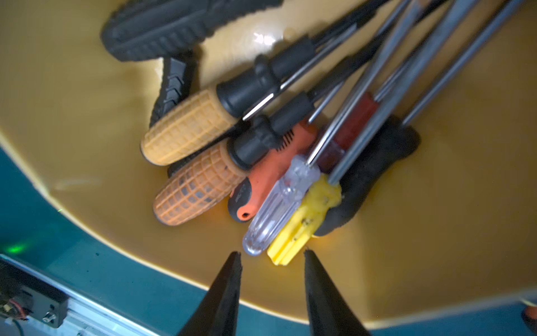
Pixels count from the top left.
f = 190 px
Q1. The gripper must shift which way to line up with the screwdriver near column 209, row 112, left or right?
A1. Left

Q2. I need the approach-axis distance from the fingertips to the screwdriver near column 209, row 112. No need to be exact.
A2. 3 centimetres

